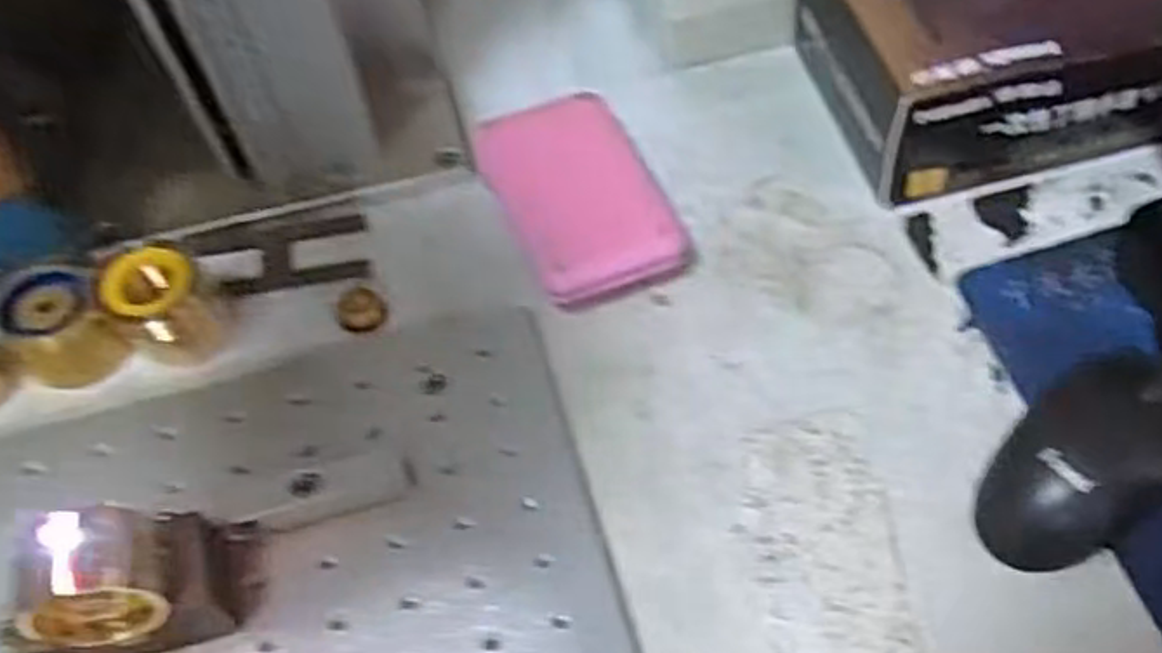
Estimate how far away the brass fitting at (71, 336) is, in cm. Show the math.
Opposite edges: (26, 273), (92, 385)
Actual size ≈ 5.3 cm
Size in the image = √((92 − 26)² + (385 − 273)²) = 130 px
Focal length ≈ 1050 px
Distance = focal length × actual size / size in the image = 1050 × 5.3 / 130 = 42.8 cm
